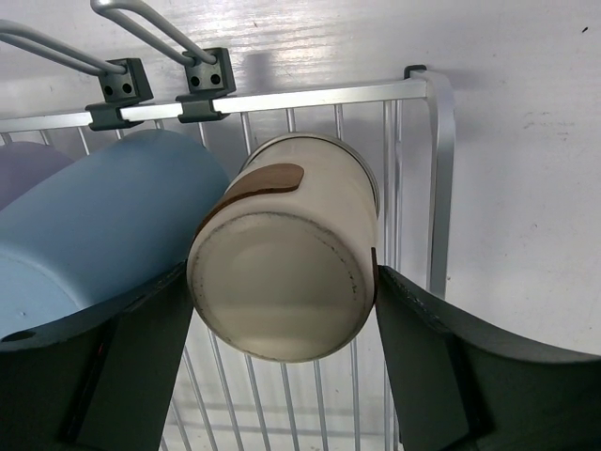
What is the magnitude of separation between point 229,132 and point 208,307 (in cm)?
13.9

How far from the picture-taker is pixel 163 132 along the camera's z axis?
0.604ft

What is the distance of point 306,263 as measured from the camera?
116 millimetres

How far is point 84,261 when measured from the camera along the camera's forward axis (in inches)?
4.39

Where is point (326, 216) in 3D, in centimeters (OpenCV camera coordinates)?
(0.8, -0.3, 11.3)

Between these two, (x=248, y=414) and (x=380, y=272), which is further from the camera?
(x=248, y=414)

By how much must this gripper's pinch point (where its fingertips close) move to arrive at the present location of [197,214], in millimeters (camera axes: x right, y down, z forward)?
(-39, -23, 12)

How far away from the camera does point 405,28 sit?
7.83 inches

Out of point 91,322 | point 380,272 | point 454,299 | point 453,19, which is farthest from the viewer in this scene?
point 454,299

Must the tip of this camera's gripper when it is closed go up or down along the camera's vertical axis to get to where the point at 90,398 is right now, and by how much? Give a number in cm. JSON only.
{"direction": "down", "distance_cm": 1.8}

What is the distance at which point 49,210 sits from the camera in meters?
0.117

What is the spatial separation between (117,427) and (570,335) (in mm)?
303

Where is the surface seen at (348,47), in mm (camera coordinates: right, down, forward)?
(28, -102, 206)

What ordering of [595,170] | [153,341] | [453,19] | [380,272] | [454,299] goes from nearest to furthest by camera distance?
[153,341], [380,272], [453,19], [595,170], [454,299]

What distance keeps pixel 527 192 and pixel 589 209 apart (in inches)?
1.59

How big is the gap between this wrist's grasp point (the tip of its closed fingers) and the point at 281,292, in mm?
28

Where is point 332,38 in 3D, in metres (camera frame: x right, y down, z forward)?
(0.019, -0.106, 0.206)

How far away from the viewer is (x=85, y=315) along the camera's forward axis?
9.1cm

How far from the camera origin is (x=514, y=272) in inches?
9.89

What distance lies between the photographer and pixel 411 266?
10.21 inches

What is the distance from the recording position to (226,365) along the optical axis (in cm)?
32.4

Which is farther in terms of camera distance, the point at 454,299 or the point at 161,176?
the point at 454,299

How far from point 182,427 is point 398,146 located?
340 mm

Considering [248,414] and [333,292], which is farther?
[248,414]

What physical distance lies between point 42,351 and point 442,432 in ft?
0.263

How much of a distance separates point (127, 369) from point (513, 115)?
8.97 inches

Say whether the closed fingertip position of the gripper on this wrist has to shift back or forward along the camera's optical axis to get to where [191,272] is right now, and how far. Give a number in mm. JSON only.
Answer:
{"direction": "back", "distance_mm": 24}
